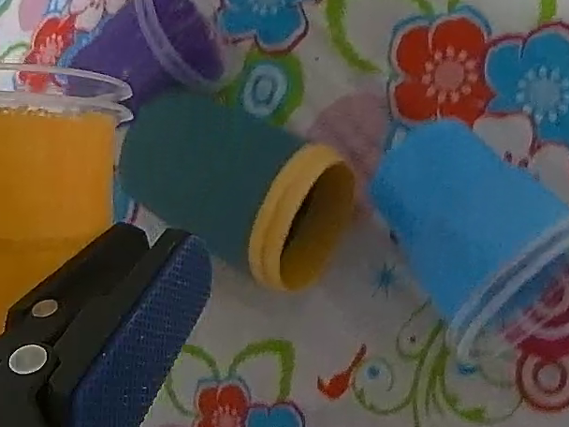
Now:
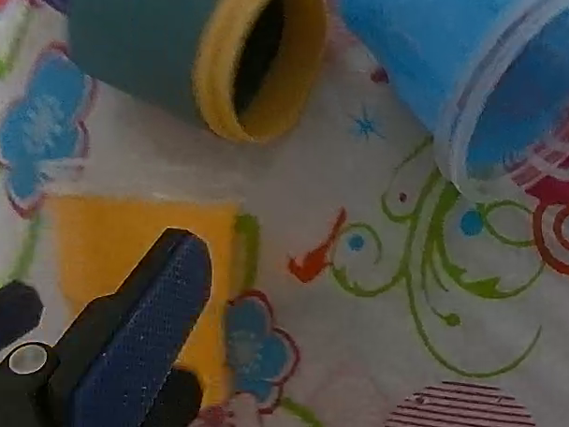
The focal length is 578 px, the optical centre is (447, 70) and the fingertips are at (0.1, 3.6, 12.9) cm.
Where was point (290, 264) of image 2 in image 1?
[319, 383]
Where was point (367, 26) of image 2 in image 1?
[395, 215]
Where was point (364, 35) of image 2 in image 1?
[390, 216]
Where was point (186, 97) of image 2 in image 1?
[239, 261]
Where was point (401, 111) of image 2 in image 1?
[416, 269]
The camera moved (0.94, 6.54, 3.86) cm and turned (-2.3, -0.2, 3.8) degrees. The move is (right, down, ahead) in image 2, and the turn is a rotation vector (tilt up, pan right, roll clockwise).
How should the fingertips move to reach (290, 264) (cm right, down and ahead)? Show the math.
Match in image 1: (319, 383)
Lens distortion: too large to triangulate
Estimated depth ≈ 19.9 cm
Right of the camera ≈ -5.8 cm
Down from the camera ≈ 7.1 cm
Offset = (right, down, depth) - fingertips = (-5.8, 7.1, 19.9) - (0.1, 3.6, 12.9) = (-5.9, 3.5, 7.0) cm
Between the fingers? no
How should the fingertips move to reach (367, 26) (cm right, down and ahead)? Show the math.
Match in image 1: (395, 215)
Lens distortion: small
Corrected for the turn = (395, 215) rotated by (2.3, 0.2, -3.8) degrees = (406, 194)
Parallax in y = 194 - 26 = 168 px
Pixels from centre = 194 - 70 = 124 px
Depth = (focal length * move down - pixels from centre * move ahead) / parallax = (578 * 6.54 - 124 * 3.86) / 168 = (3780.12 - 478.64) / 168 = 3301.48 / 168 = 19.7 cm
Right of the camera = (x - centre x) * depth / focal length = (367 - 447) * 19.7 / 578 = -2.7 cm
Down from the camera = (y - centre y) * depth / focal length = (26 - 70) * 19.7 / 578 = -1.5 cm
Offset = (right, down, depth) - fingertips = (-2.7, -1.5, 19.7) - (0.1, 3.6, 12.9) = (-2.8, -5.1, 6.8) cm
Between the fingers? no
